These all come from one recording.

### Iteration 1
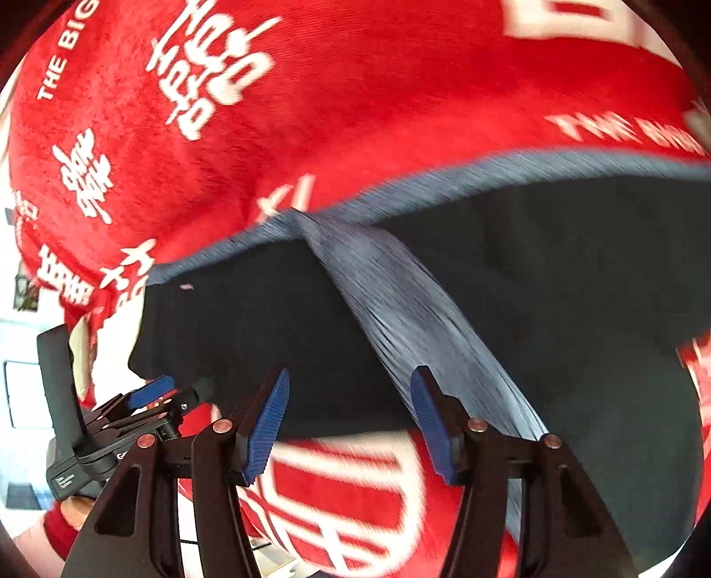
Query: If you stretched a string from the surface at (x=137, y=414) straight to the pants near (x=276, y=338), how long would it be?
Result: Roughly 13.6 centimetres

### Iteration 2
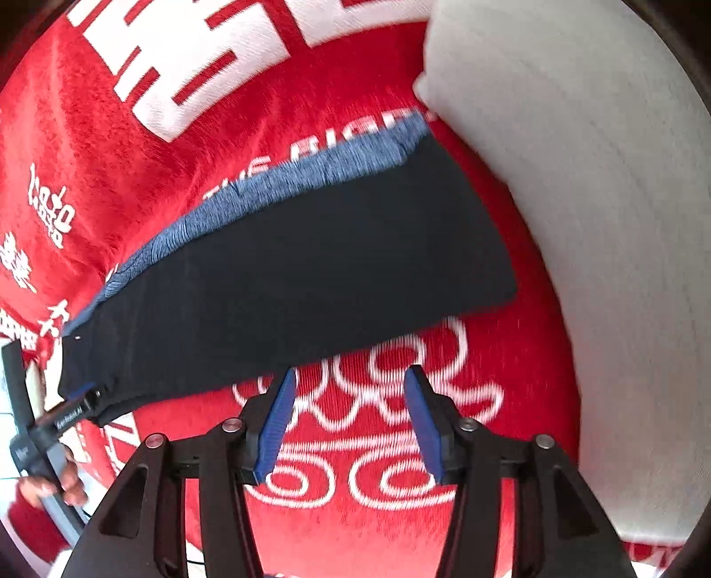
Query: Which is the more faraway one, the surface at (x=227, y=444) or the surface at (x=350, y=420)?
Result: The surface at (x=350, y=420)

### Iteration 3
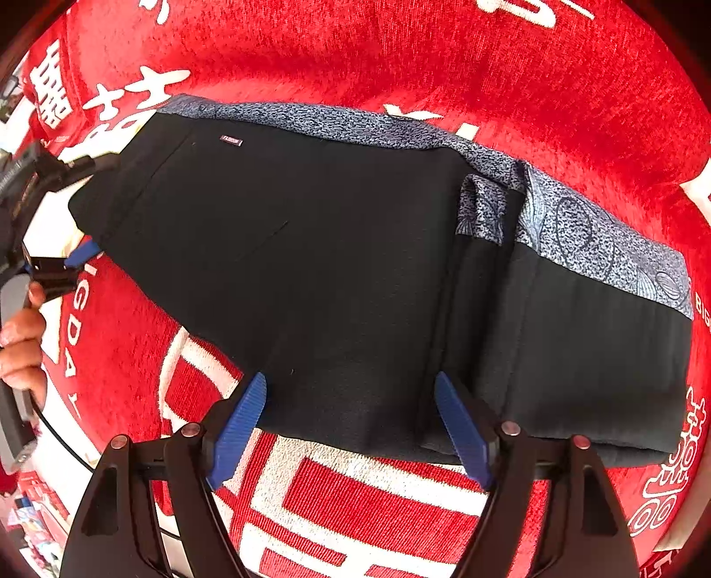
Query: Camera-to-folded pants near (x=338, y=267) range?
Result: Roughly 14.5 centimetres
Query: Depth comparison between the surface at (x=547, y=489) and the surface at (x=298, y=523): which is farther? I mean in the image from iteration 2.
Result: The surface at (x=298, y=523)
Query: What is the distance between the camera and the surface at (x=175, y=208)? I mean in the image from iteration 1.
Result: Roughly 34.6 centimetres
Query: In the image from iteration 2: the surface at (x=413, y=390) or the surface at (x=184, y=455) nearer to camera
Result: The surface at (x=184, y=455)
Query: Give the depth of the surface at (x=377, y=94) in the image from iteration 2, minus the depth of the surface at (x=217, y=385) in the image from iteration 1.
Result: -6.1 centimetres
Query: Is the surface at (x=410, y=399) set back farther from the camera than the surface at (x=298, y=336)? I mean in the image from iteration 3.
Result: No
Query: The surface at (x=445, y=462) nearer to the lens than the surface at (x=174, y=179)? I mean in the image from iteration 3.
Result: Yes
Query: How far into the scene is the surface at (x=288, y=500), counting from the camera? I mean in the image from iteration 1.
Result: Roughly 20.2 centimetres
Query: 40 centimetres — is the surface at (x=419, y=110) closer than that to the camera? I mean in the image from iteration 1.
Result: Yes
